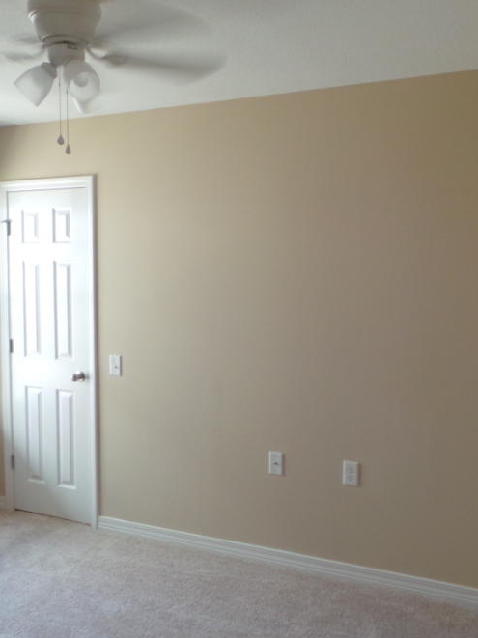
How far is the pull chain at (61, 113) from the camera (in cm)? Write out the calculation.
Edges: (61, 75), (61, 147)
True size ≈ 22.7 cm
Apparent size = 147 − 75 = 72 px
Focal length ≈ 660 px
Depth = focal length × true size / apparent size = 660 × 22.7 / 72 = 208.1 cm
